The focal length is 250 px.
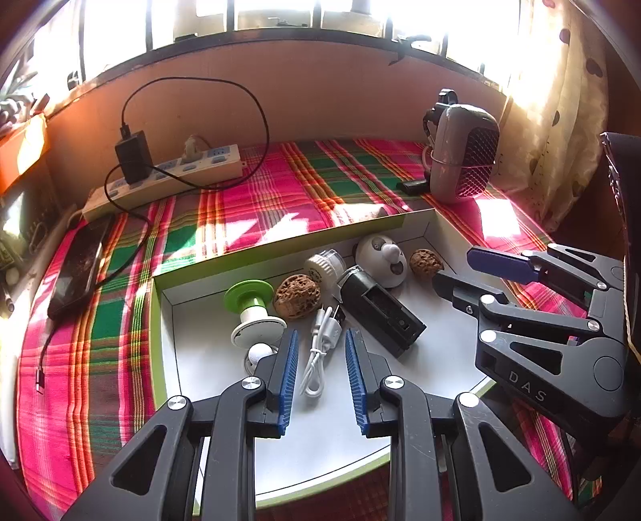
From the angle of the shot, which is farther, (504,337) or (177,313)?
(177,313)

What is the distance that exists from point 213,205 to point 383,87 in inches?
14.95

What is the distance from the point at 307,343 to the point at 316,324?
0.016 metres

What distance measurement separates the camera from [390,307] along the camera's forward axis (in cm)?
15.3

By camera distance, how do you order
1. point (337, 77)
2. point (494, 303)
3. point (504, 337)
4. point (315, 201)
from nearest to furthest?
point (504, 337), point (494, 303), point (315, 201), point (337, 77)

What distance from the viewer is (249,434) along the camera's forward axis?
6.2 centimetres

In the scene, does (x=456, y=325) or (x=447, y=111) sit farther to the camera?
(x=447, y=111)

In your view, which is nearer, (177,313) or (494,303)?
(494,303)

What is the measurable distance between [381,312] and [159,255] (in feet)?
0.670

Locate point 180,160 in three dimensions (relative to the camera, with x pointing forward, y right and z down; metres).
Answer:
(0.292, -0.204, -0.163)

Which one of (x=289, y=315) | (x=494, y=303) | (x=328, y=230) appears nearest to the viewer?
(x=494, y=303)

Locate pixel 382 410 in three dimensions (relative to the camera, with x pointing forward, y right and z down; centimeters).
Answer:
(7.0, 2.0, 4.5)

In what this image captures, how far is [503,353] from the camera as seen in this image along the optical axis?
0.240 feet

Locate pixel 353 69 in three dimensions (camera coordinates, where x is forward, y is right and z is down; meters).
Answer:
(0.323, 0.059, -0.358)

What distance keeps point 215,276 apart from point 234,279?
1.5cm

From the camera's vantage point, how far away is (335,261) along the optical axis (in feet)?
0.559

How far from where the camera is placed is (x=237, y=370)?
13.9cm

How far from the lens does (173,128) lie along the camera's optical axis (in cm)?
30.9

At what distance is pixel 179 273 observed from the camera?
5.83 inches

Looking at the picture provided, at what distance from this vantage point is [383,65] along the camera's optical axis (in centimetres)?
32.3

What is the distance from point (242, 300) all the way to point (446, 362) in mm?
144

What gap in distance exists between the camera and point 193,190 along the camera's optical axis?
0.921 ft

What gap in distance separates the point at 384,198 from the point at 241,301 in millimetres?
214
